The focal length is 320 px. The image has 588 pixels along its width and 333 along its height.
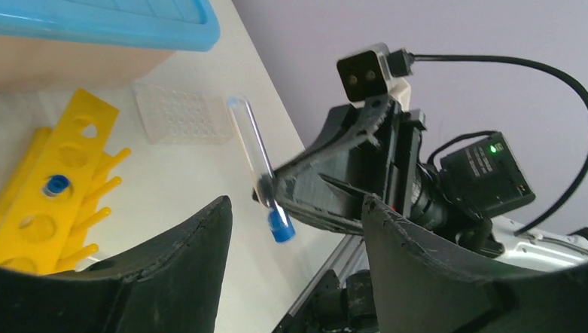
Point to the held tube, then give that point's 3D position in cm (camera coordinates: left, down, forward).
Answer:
(256, 157), at (2.0, -0.5, 17.1)

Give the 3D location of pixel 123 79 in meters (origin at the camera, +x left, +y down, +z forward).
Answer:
(0.218, -0.111, 0.412)

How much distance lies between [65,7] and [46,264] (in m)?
0.186

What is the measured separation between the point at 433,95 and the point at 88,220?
661mm

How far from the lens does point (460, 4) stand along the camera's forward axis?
627 millimetres

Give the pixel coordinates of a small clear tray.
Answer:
[181,114]

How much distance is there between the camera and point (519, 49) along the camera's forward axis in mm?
603

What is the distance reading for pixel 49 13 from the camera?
0.227 m

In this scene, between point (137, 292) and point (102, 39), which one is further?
point (102, 39)

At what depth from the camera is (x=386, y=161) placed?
0.223 meters

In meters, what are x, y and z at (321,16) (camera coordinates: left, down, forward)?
(-0.064, -0.352, 0.750)

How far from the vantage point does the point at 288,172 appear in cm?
18.5

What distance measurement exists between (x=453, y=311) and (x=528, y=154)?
2.402ft

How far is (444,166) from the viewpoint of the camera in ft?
0.920

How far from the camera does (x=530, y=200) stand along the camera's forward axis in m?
0.264

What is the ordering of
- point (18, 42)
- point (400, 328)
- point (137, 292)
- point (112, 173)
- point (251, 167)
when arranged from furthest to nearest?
point (112, 173) > point (18, 42) > point (251, 167) > point (400, 328) > point (137, 292)

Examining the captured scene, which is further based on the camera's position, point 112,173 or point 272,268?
point 272,268

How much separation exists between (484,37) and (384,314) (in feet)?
2.262

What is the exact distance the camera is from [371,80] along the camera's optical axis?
0.886ft
